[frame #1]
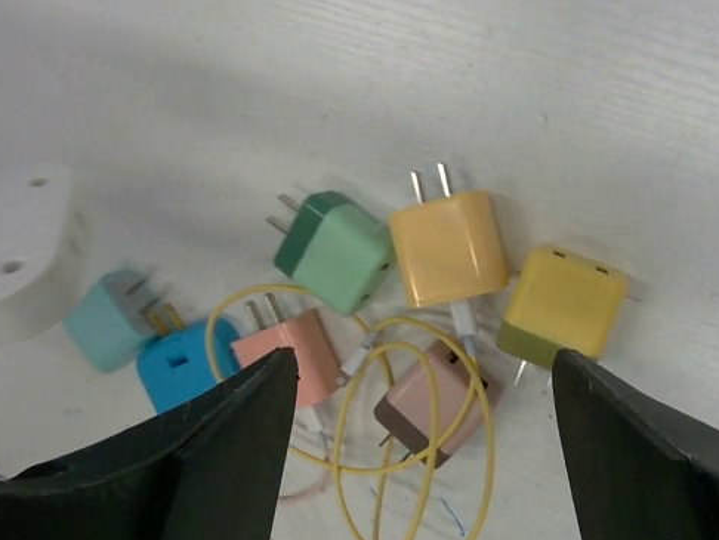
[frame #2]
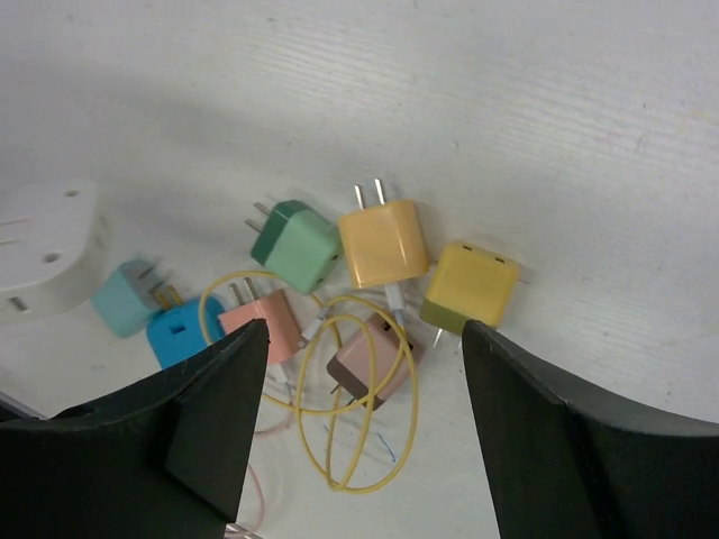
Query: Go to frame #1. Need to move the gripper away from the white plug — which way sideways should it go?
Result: right
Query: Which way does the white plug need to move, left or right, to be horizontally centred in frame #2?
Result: right
